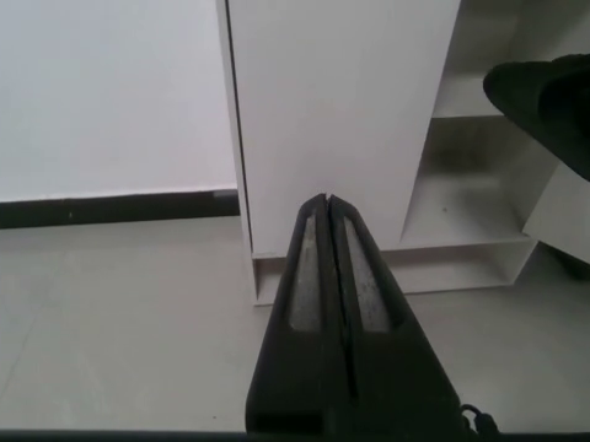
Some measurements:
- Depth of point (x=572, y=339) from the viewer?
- 69.2 cm
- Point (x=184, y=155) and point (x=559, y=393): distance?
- 76.4 cm
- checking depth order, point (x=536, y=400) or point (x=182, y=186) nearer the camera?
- point (x=536, y=400)
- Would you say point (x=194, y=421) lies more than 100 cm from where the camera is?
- no
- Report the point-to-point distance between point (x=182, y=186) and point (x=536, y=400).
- 73.0 cm
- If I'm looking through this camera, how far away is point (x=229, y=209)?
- 85.2 cm
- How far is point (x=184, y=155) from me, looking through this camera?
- 77.2 cm
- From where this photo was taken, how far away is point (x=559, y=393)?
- 62.3 cm
